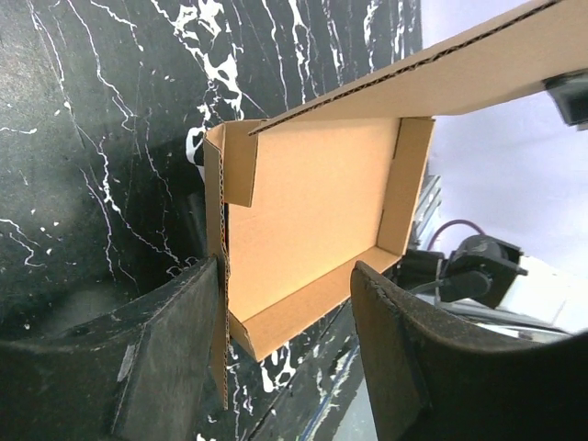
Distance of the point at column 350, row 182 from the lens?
Maybe 28.0 cm.

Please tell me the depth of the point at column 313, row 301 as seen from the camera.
Estimated at 26.5 cm.

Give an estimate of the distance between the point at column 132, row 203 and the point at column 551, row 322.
~45.8 cm

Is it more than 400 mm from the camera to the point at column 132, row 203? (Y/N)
N

